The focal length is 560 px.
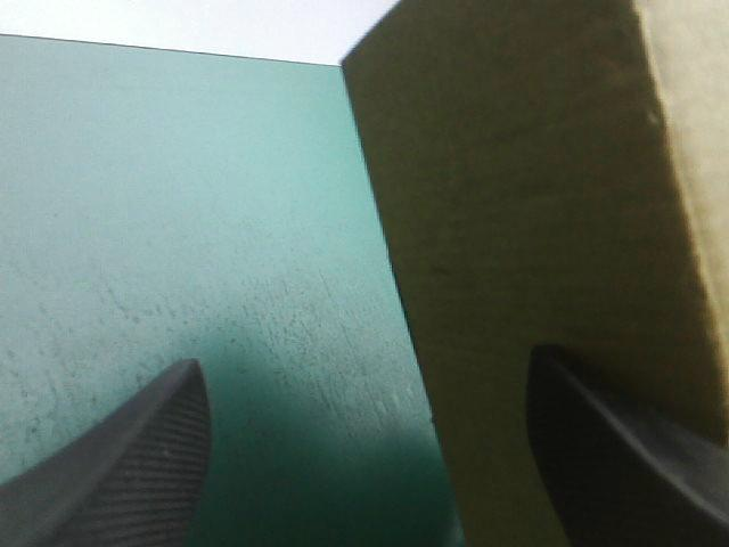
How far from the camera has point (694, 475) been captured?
7.1cm

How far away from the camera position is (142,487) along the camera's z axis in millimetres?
88

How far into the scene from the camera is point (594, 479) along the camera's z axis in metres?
0.091

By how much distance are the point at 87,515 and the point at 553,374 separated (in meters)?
0.078

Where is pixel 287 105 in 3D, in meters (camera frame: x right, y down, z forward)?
(-0.079, -0.151, 0.607)

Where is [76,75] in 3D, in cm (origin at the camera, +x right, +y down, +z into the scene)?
(-23.3, -14.0, 46.8)

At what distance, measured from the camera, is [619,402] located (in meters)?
0.091

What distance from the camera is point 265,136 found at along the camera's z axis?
55.8cm

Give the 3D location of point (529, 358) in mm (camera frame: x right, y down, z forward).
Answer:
(37, 25, 125)

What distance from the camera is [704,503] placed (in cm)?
6.4

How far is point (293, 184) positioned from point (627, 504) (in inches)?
18.94

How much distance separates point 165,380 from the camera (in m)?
0.105

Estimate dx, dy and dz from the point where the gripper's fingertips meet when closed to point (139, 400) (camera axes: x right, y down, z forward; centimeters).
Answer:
(-3.9, -0.5, -2.3)

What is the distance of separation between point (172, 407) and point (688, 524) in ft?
0.256

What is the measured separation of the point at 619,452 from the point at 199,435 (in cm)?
7.6

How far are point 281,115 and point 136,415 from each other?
52.7 cm

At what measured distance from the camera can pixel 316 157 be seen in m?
0.583

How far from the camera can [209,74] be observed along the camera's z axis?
0.563 m

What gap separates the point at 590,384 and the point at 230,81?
21.39 inches
